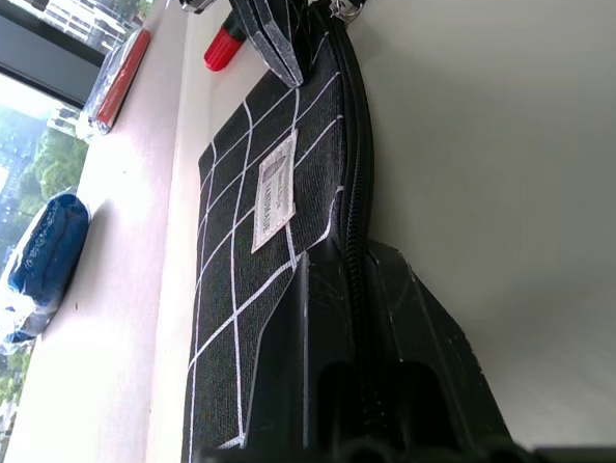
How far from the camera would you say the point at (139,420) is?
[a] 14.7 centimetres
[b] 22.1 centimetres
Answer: [b] 22.1 centimetres
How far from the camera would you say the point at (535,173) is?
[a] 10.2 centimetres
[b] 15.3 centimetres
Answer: [a] 10.2 centimetres
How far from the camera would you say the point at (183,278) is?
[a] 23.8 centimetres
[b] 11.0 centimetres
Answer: [a] 23.8 centimetres
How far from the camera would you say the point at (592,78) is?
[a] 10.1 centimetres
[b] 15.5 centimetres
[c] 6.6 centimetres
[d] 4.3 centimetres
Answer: [a] 10.1 centimetres
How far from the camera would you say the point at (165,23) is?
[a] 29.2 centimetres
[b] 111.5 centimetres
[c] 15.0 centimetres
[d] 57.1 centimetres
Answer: [d] 57.1 centimetres
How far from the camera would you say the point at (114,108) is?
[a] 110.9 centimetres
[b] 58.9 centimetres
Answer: [b] 58.9 centimetres
